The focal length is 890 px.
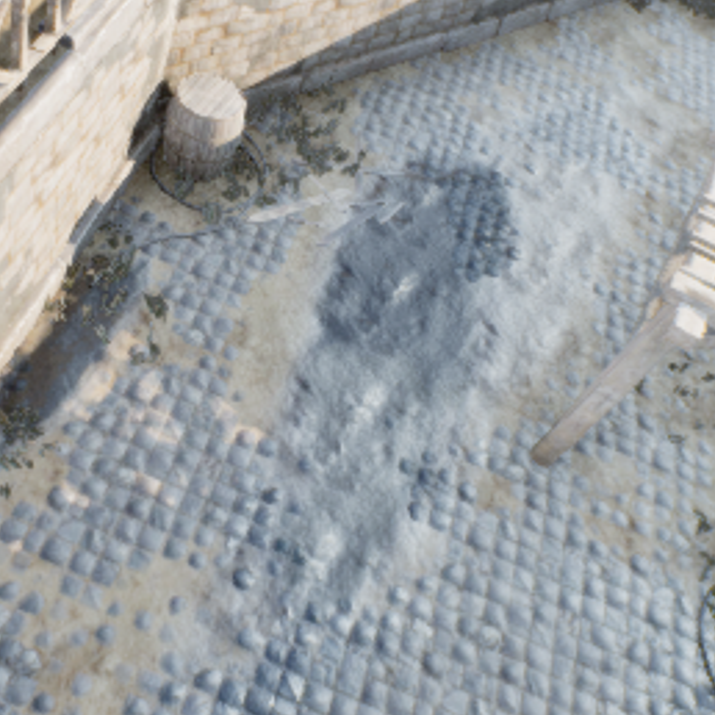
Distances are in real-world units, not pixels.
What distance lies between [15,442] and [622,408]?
7.37 meters

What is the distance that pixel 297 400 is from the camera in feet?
33.6

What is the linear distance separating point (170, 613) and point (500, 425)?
15.0 feet

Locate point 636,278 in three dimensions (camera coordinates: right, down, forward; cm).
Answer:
(385, -119, 1332)

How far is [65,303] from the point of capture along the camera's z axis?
9.89 m

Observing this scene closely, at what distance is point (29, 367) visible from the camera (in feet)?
30.6

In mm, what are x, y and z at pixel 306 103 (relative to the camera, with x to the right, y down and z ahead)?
(-843, -3924, 13381)

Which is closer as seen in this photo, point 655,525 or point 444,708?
point 444,708

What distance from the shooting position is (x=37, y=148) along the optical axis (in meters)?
7.72

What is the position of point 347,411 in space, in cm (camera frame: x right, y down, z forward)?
(-18, 59, 1038)

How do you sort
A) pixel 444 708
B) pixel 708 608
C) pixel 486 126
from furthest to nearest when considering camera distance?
pixel 486 126, pixel 708 608, pixel 444 708

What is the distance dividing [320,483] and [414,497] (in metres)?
1.06

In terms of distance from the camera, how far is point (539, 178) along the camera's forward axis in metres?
14.0

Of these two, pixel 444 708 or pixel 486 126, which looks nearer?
pixel 444 708

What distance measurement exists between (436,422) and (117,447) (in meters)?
3.74

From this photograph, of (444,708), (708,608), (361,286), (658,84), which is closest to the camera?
(444,708)

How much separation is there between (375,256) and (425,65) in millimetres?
4714

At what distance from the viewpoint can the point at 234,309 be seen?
10693 mm

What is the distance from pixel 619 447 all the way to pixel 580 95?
7.12 metres

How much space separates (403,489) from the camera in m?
10.0

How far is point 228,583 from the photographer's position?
8769 mm

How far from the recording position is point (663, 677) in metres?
9.80
